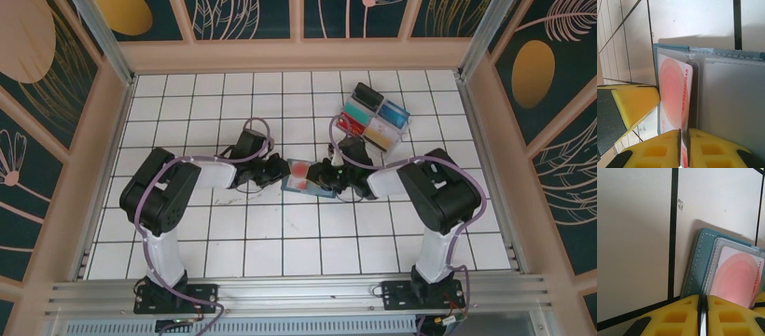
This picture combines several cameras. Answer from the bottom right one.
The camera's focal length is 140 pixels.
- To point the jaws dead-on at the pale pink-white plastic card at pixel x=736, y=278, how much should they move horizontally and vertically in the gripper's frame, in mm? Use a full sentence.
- Before approaching the pale pink-white plastic card at pixel x=736, y=278, the arm must first move 25 mm to the right and 4 mm up.
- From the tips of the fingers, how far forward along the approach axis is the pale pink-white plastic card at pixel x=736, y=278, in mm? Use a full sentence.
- The approach depth from the fingertips to the pale pink-white plastic card at pixel x=736, y=278 is about 20 mm.
